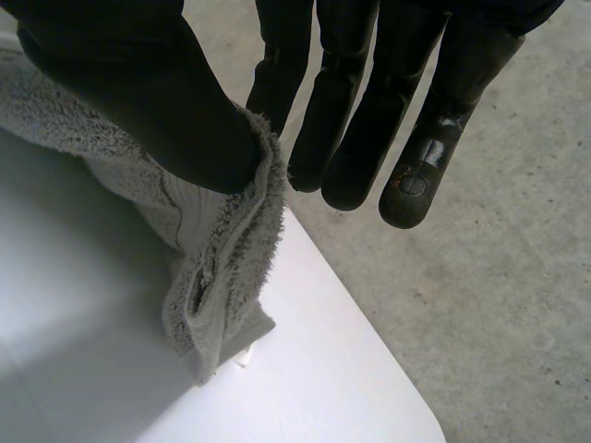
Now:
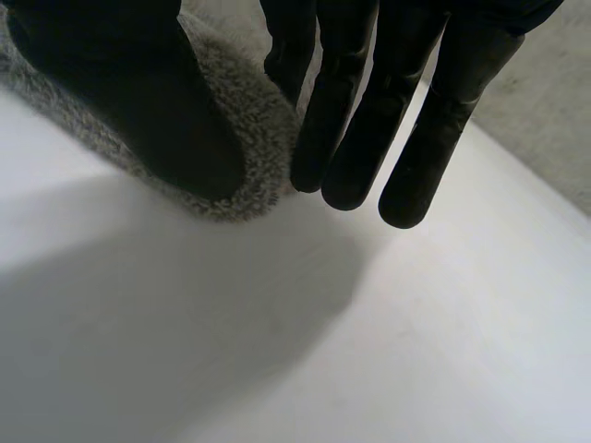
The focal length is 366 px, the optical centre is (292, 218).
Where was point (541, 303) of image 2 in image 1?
[295, 419]
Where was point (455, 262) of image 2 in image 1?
[229, 385]
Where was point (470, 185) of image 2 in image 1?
[275, 307]
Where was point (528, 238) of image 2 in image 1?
[309, 357]
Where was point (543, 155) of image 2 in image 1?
[354, 276]
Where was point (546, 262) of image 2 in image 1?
[316, 379]
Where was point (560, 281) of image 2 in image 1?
[320, 397]
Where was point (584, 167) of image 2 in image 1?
[378, 293]
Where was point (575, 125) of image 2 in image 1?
[376, 260]
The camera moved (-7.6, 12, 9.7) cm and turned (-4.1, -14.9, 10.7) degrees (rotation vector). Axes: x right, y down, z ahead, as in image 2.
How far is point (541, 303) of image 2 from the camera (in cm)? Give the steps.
In image 1: (295, 419)
Lens distortion: small
With the camera's turn undone = (295, 419) rotated by (4.1, 14.9, -10.7) degrees = (426, 382)
Parallax in x = 426 − 541 = -115 px
Pixels from centre = 426 − 292 = 134 px
Depth = (focal length × move right − pixels from centre × move ahead) / parallax = (366 × (-7.6) − 134 × 9.7) / (-115) = (-2781.6 − 1299.8) / (-115) = -4081.4 / (-115) = 35.5 cm
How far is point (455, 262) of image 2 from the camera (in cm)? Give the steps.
In image 1: (229, 385)
Lens distortion: small
With the camera's turn undone = (229, 385) rotated by (4.1, 14.9, -10.7) degrees = (354, 354)
Parallax in x = 354 − 455 = -101 px
Pixels from centre = 354 − 292 = 62 px
Depth = (focal length × move right − pixels from centre × move ahead) / parallax = (366 × (-7.6) − 62 × 9.7) / (-101) = (-2781.6 − 601.4) / (-101) = -3383 / (-101) = 33.5 cm
